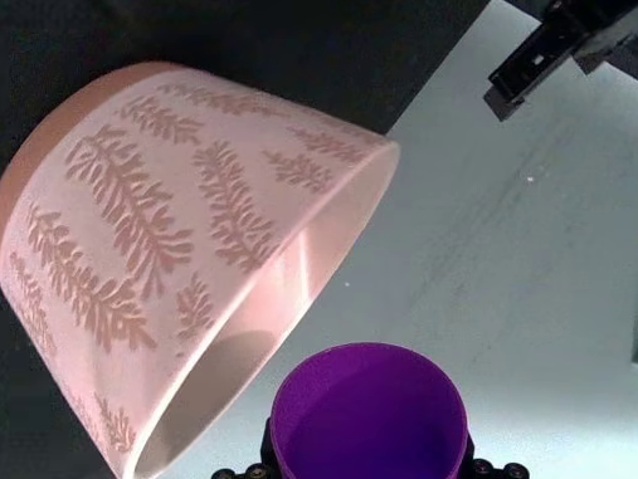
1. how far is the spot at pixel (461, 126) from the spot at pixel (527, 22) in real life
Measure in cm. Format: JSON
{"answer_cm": 22}
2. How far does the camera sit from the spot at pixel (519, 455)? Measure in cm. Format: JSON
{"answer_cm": 75}
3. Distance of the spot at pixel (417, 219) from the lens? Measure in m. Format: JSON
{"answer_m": 0.82}
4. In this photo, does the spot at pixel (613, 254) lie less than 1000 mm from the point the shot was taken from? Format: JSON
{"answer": true}
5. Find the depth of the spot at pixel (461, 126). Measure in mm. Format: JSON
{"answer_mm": 838}
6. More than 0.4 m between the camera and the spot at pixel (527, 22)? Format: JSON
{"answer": true}
